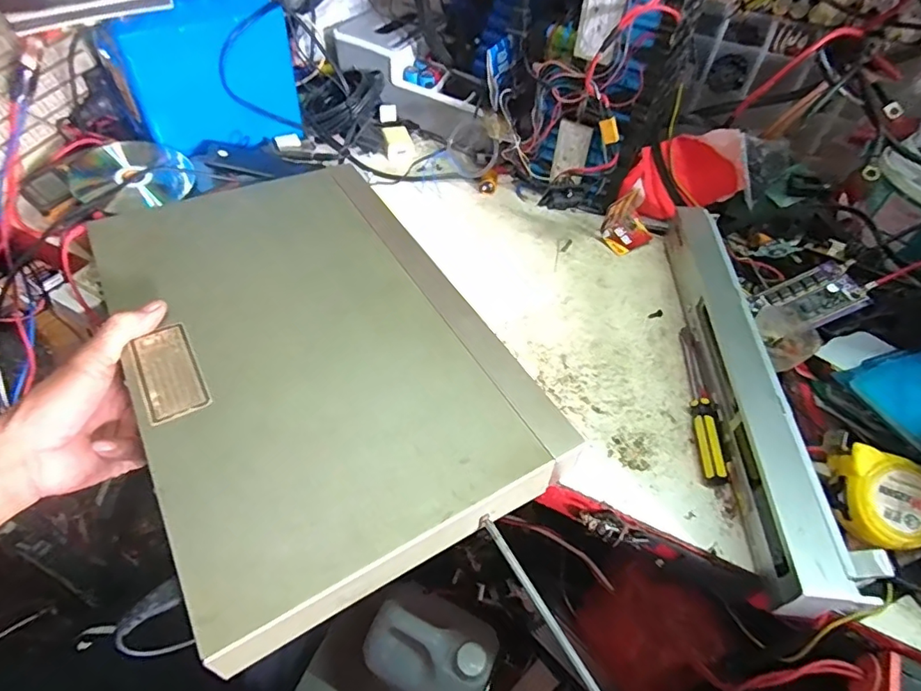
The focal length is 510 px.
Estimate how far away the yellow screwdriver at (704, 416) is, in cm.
46.4
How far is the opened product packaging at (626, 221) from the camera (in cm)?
60.3
